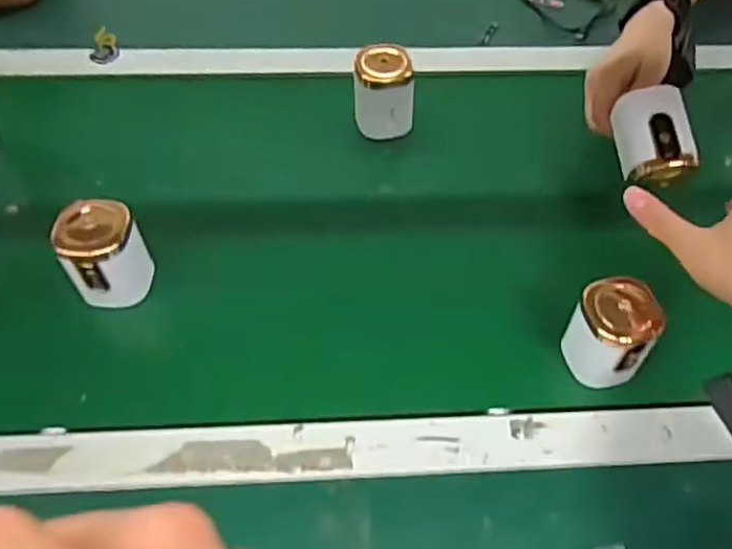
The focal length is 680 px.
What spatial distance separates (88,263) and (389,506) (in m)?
0.289

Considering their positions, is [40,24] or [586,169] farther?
[40,24]

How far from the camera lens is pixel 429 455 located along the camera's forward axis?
0.485 m

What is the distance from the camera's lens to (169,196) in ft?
2.398

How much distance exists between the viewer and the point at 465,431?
0.492 meters

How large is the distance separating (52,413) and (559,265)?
53.2 centimetres

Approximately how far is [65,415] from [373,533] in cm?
39.8

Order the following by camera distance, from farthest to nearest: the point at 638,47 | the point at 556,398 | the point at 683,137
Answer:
the point at 556,398 > the point at 638,47 > the point at 683,137

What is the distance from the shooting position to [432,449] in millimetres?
487

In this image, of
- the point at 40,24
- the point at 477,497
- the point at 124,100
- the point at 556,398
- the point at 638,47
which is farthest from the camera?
the point at 40,24

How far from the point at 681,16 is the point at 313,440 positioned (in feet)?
1.660

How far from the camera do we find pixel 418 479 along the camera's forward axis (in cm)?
48.1

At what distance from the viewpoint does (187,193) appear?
73.5cm

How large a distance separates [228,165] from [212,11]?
0.353 metres

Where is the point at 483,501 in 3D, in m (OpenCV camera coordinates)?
(0.083, 0.159, 0.466)

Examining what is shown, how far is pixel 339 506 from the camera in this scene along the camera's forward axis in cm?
46.6

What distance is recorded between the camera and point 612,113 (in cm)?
56.5

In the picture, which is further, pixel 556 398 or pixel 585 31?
pixel 585 31

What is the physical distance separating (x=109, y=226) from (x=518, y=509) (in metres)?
0.364

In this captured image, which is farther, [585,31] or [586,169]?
[585,31]

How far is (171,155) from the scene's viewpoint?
73.5 cm

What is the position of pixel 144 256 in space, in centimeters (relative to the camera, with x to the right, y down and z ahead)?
(-17.8, -1.4, 56.1)

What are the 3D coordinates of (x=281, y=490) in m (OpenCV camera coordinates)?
(-0.057, 0.150, 0.469)
